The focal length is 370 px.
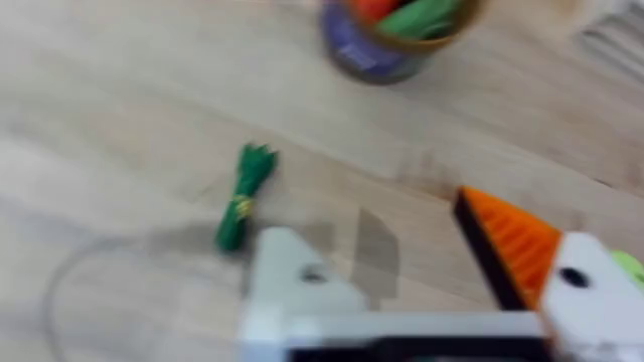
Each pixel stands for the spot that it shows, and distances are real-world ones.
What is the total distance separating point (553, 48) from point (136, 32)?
0.477 m

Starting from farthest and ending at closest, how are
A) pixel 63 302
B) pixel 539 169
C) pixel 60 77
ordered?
pixel 539 169, pixel 60 77, pixel 63 302

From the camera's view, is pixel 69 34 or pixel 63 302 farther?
pixel 69 34

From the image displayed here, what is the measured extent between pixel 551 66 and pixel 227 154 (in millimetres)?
400

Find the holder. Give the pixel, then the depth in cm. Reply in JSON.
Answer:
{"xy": [364, 49], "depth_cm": 33.0}

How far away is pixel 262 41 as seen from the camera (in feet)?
1.250

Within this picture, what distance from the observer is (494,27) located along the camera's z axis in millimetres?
438

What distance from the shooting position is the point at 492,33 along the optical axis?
0.437 meters

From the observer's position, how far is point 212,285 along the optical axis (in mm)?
335

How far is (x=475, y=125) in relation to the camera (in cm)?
41.5

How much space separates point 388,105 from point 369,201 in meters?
0.109

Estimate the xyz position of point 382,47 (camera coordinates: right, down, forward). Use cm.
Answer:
(5.5, -11.8, 31.6)

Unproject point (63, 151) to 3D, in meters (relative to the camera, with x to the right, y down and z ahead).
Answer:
(-0.230, -0.030, 0.329)

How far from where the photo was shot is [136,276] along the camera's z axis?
324 millimetres

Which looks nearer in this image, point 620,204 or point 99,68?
point 99,68

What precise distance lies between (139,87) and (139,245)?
150mm

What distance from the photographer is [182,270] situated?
332 mm

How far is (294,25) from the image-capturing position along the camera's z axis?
39.0cm
